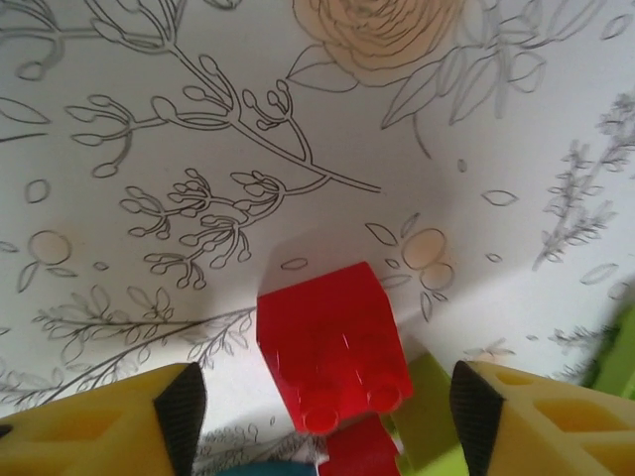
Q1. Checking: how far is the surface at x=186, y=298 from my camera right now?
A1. 10.1 cm

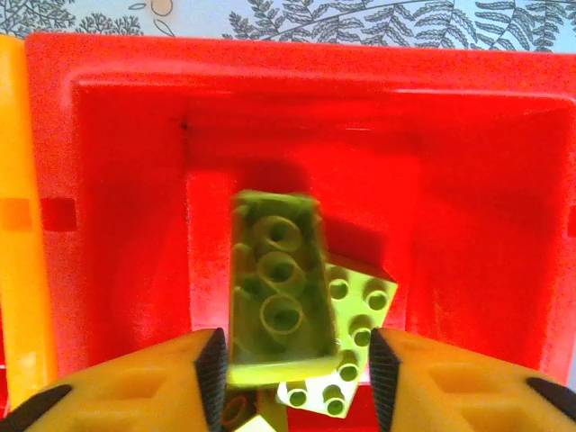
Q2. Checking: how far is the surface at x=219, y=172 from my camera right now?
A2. 14.5 cm

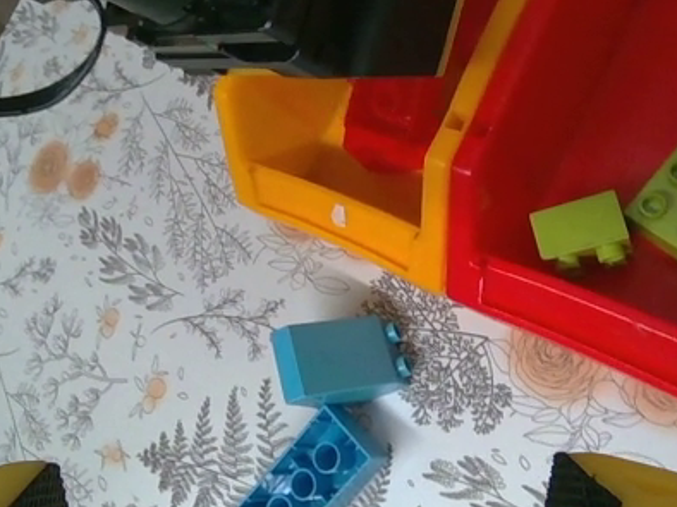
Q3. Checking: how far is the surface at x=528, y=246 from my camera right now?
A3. 28.8 cm

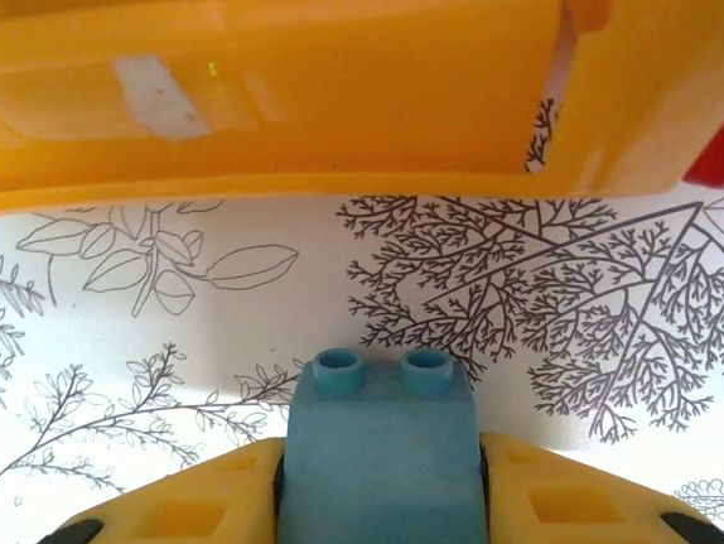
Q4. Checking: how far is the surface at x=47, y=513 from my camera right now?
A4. 13.3 cm

